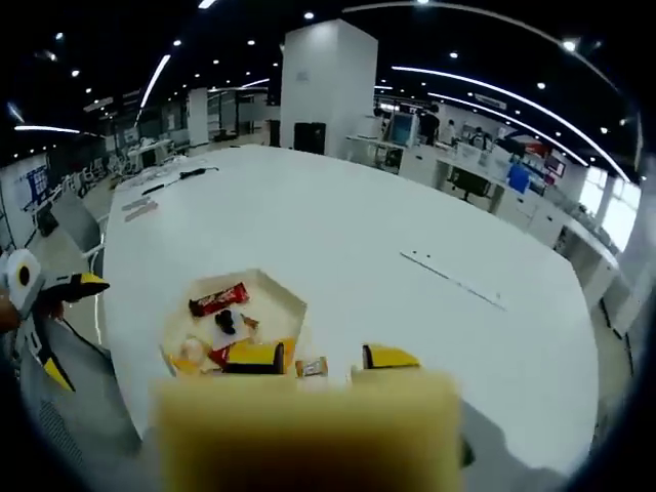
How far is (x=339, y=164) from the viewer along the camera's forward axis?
1073mm

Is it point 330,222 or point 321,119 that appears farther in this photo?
point 321,119

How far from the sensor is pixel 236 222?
1.725 ft

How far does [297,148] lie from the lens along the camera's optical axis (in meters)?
2.609

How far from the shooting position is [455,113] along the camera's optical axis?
13.855ft

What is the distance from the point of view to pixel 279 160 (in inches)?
43.48

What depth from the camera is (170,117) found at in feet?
12.318

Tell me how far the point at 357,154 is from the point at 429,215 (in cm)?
262.7

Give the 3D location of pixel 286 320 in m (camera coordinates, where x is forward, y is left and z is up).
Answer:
(0.295, 0.055, -0.101)

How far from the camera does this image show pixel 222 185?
762 millimetres

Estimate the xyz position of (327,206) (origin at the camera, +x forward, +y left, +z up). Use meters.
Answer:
(0.629, -0.007, 0.127)

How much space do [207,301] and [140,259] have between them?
275 mm

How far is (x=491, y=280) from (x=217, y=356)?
55.3 centimetres

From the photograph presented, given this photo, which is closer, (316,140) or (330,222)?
(330,222)

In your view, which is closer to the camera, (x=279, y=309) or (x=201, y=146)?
(x=279, y=309)

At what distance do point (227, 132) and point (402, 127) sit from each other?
17.262 ft

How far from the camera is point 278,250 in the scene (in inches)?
17.40
